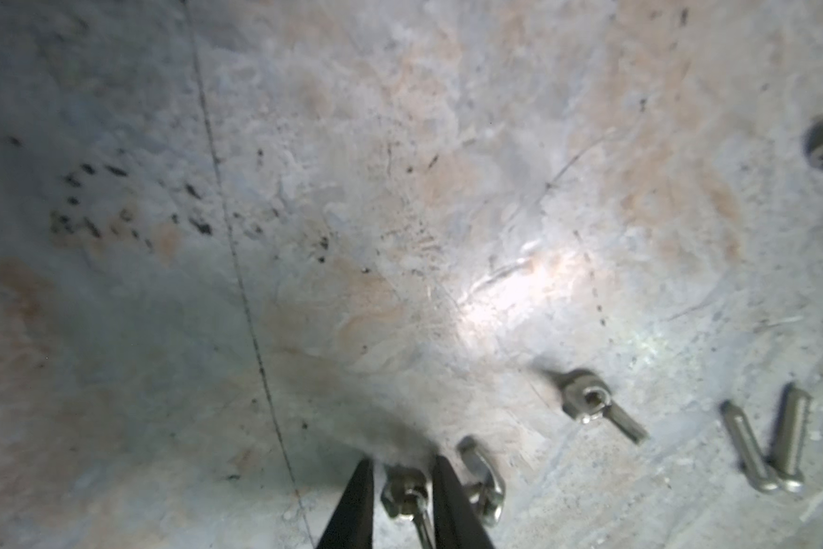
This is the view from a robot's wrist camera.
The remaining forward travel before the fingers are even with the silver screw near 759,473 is 0.8 cm.
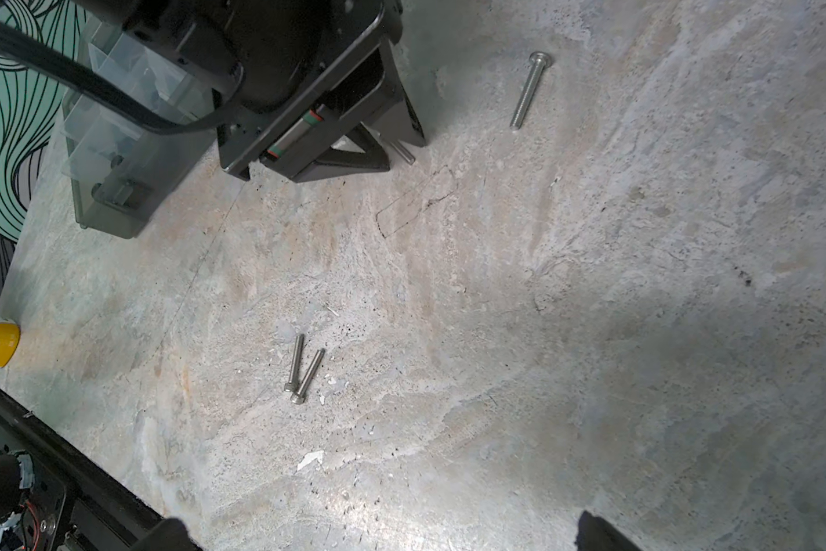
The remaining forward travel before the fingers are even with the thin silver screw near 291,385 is 14.8 cm.
